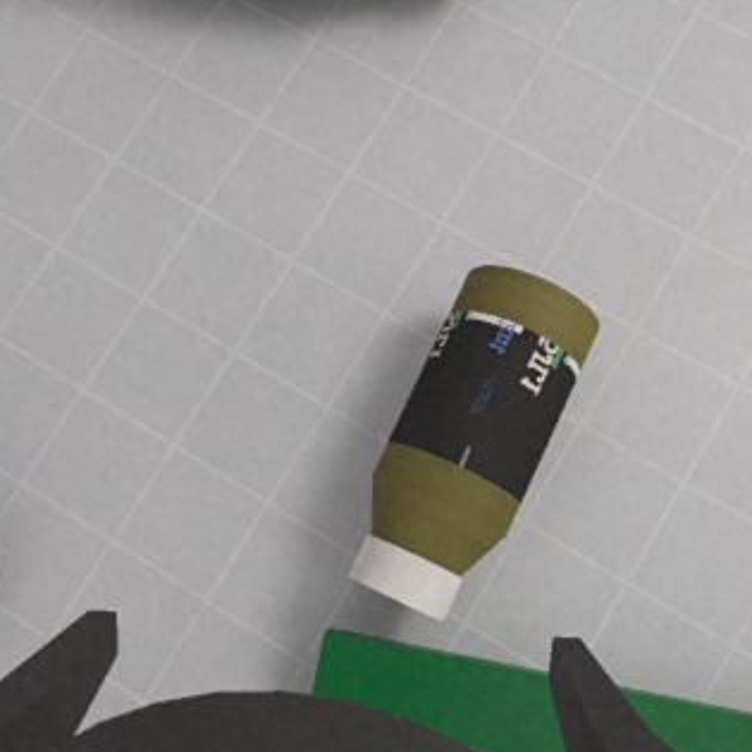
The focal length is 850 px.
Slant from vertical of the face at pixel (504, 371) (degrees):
86
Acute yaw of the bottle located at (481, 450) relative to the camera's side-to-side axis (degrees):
65
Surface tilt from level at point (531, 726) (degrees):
0
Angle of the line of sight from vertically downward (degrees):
15
